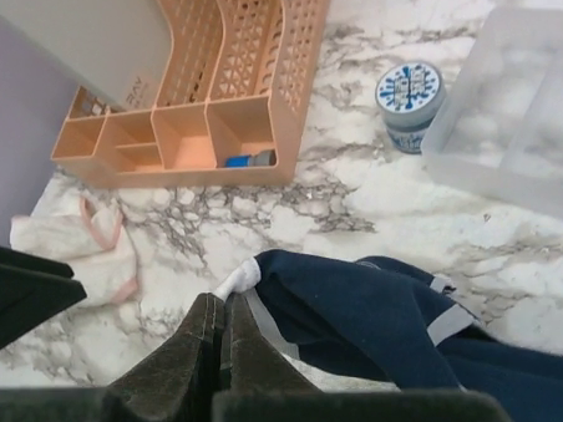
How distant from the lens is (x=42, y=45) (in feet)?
1.779

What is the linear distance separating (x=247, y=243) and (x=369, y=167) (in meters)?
0.161

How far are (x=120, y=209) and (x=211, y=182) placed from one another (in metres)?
0.153

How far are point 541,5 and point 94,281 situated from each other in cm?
60.2

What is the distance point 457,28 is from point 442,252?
0.898ft

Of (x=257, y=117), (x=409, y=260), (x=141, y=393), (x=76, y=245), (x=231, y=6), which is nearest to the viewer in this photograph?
(x=141, y=393)

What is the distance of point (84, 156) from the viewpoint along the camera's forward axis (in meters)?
0.622

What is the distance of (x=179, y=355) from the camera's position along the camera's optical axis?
90 millimetres

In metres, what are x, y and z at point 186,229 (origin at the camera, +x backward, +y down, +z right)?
(-0.613, 0.024, -0.121)

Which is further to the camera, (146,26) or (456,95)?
(146,26)

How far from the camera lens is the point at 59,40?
556mm

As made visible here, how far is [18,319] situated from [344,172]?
36.6 cm

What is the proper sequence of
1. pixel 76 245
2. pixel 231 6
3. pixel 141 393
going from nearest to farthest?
pixel 141 393, pixel 76 245, pixel 231 6

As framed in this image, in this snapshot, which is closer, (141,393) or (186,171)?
(141,393)

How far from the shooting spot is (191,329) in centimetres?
10.6

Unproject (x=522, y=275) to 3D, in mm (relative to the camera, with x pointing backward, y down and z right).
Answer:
(-437, 57, 210)

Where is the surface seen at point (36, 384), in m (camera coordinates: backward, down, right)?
(-0.604, 0.227, -0.321)

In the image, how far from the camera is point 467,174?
0.464 meters

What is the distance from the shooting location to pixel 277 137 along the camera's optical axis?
540 mm

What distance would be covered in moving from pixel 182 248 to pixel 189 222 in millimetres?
36

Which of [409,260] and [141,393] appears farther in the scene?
[409,260]

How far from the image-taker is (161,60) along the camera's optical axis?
668 millimetres

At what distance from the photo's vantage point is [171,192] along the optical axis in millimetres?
652
